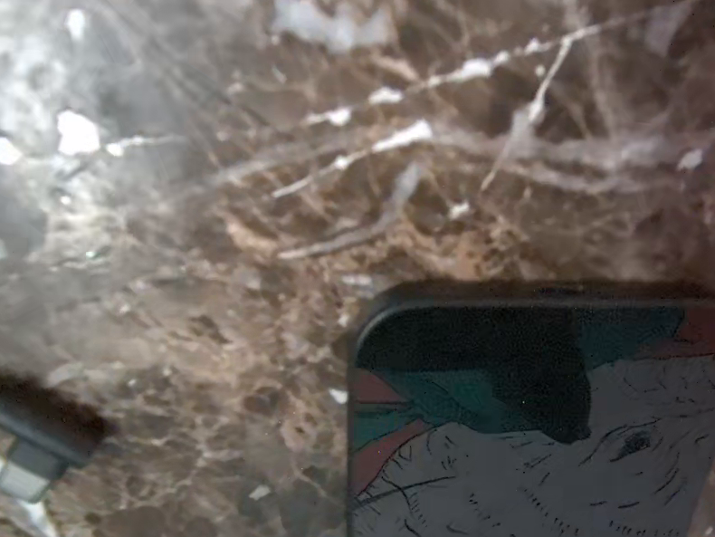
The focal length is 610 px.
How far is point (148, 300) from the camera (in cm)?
10.0
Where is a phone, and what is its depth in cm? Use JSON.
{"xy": [537, 404], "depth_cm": 11.0}
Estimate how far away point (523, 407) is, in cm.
11.0
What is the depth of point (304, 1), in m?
0.081
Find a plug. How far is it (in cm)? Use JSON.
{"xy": [60, 434], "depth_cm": 10.5}
